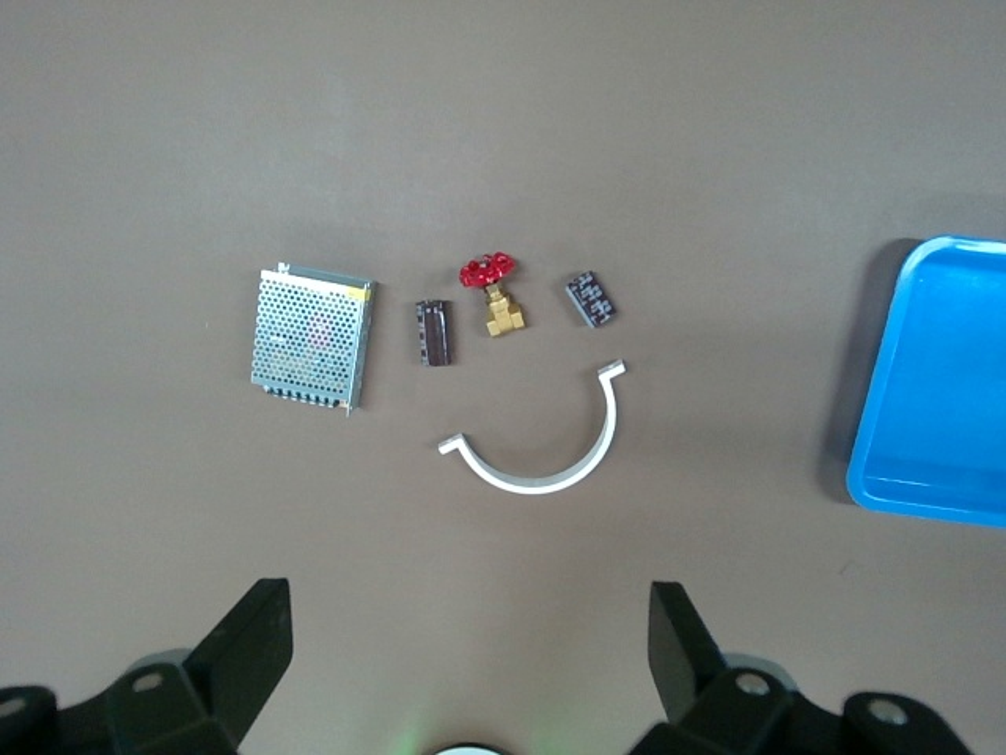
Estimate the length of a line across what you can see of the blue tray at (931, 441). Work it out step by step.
True span: about 26.1 cm
Opposite edges: (926, 243), (926, 516)
Apparent span = 516 - 243 = 273 px
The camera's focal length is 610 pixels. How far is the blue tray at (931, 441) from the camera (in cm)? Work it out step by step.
Distance = focal length * true span / apparent span = 610 * 26.1 / 273 = 58.3 cm
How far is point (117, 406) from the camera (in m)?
0.639
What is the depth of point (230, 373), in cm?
62.5
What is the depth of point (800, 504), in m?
0.625
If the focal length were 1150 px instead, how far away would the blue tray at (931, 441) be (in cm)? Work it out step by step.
Distance = focal length * true span / apparent span = 1150 * 26.1 / 273 = 109.9 cm
